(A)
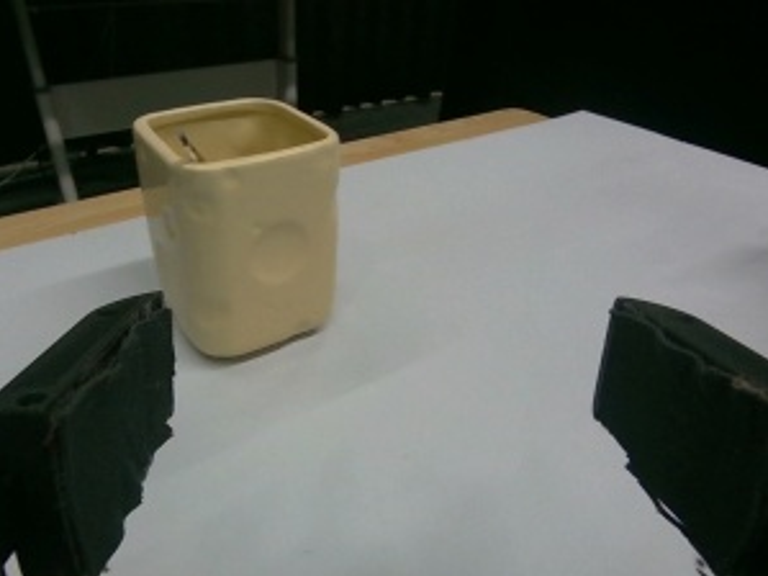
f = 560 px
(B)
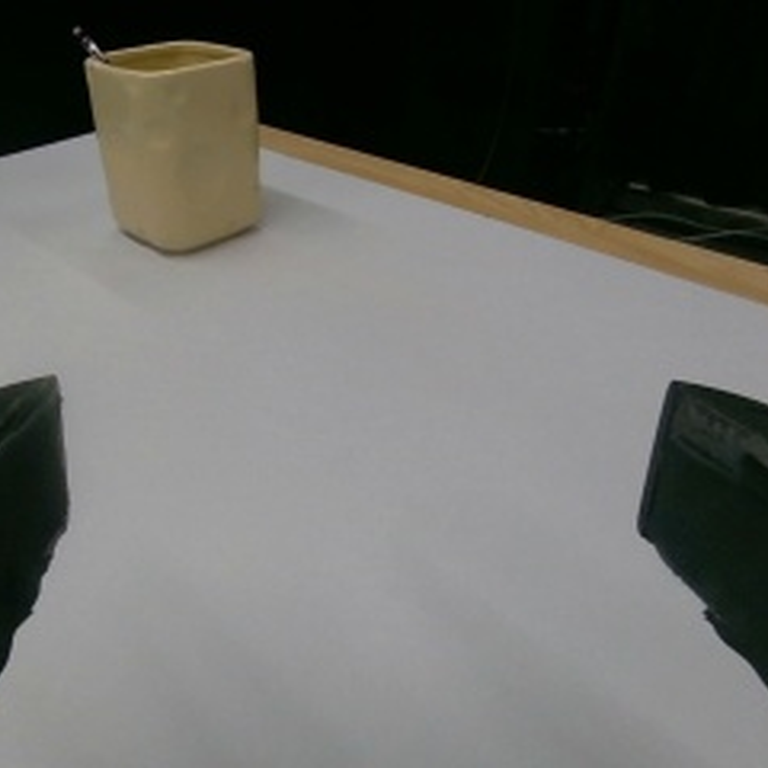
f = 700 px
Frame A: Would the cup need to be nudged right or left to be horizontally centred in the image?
right
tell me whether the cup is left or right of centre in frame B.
left
